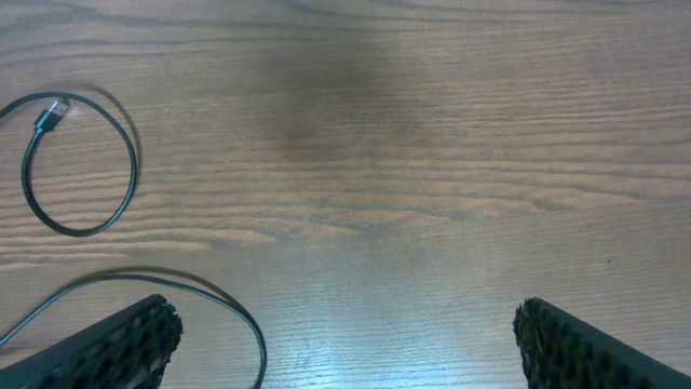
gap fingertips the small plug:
37 cm
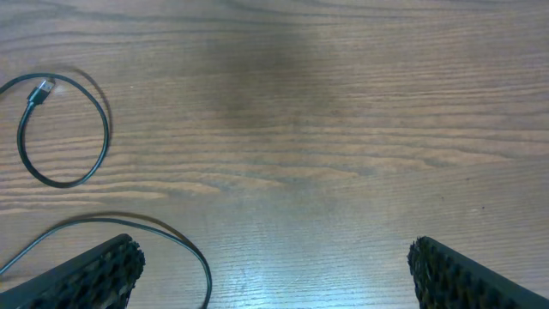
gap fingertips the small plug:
37 cm
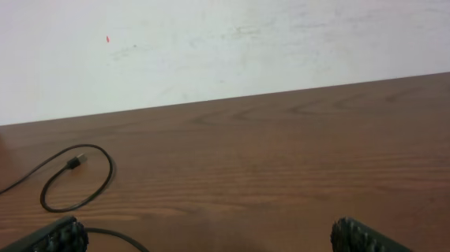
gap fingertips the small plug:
42 cm
